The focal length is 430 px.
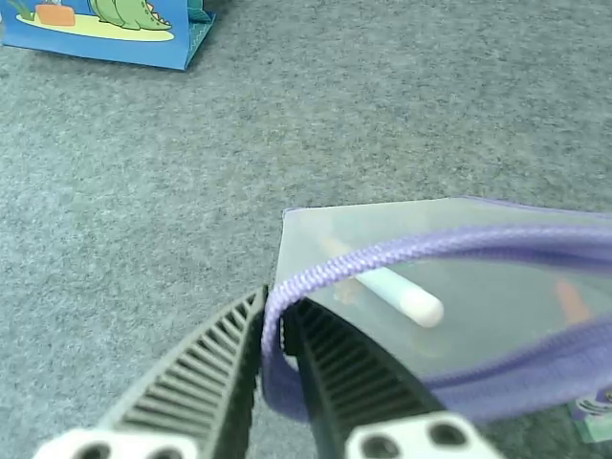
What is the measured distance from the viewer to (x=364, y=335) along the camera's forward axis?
11.2 centimetres

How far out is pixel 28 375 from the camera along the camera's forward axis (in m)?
0.28

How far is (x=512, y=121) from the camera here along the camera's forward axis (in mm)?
337

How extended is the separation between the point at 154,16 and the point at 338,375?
0.39 m

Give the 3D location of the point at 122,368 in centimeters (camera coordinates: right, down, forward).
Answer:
(-11.7, 9.0, 28.1)

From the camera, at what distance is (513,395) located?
0.13 meters

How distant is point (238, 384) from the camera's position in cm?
9.3

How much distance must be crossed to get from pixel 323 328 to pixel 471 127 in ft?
0.91

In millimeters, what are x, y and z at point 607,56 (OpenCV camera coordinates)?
(252, -143, 356)

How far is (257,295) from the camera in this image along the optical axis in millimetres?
128

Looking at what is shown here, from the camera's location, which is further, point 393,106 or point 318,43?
point 318,43

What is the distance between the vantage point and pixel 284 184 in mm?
333

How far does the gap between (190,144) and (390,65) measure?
18.6 centimetres

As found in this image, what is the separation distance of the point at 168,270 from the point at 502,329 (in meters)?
0.22

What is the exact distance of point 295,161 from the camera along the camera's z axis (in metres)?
0.34

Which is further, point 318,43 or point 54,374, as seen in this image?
point 318,43

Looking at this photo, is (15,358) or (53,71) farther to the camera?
(53,71)
